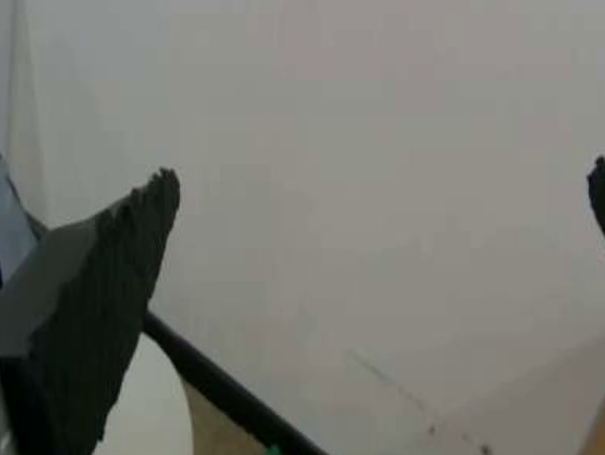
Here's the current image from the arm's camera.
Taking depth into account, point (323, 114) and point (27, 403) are 673mm apart.
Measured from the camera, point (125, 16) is 868mm away.
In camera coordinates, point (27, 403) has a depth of 77mm.
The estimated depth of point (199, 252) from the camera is 903mm.
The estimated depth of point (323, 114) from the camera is 731mm.
